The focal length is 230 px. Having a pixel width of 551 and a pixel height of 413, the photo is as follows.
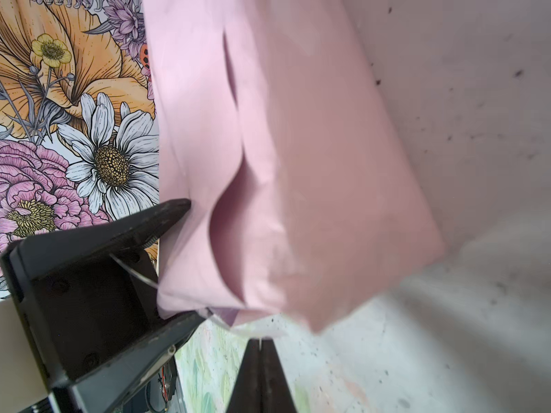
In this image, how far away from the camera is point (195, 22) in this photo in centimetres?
7.4

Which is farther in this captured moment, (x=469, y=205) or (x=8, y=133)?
(x=8, y=133)

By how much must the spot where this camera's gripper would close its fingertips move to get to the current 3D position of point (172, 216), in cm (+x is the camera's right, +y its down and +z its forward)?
(-4.5, -5.0, 2.4)

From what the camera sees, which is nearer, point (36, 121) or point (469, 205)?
point (469, 205)

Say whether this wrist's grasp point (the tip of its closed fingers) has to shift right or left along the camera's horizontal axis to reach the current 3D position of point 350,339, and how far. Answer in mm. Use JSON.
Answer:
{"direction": "right", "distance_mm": 44}

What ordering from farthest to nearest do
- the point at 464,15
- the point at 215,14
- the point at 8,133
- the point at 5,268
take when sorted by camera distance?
the point at 8,133
the point at 5,268
the point at 464,15
the point at 215,14

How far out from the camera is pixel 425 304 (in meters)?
0.090

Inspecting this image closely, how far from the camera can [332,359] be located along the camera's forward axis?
0.123m

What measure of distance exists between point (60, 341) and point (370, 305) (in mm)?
150

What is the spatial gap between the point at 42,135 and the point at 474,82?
77.4 cm

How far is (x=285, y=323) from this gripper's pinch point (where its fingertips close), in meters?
0.071

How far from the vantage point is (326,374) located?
0.126 m

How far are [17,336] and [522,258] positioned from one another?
20.8 centimetres

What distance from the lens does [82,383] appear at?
97 mm

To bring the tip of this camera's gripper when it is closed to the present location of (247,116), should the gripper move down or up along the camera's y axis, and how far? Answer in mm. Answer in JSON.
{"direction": "up", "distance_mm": 72}

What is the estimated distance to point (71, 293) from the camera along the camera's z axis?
4.53 inches

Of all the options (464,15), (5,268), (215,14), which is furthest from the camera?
(5,268)

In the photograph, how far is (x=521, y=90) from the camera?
7.5cm

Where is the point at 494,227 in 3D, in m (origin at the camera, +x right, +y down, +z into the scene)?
(0.068, 0.006, 0.076)

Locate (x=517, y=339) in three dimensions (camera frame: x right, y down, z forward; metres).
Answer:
(0.070, 0.037, 0.071)

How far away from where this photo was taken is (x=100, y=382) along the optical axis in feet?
0.321

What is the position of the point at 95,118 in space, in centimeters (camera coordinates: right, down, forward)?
(-46.1, -21.0, 57.2)

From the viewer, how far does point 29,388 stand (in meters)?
0.099

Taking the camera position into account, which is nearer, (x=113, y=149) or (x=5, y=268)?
(x=5, y=268)

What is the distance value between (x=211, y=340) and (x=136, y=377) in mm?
191

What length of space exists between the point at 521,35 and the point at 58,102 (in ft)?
2.508

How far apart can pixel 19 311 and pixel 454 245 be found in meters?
0.200
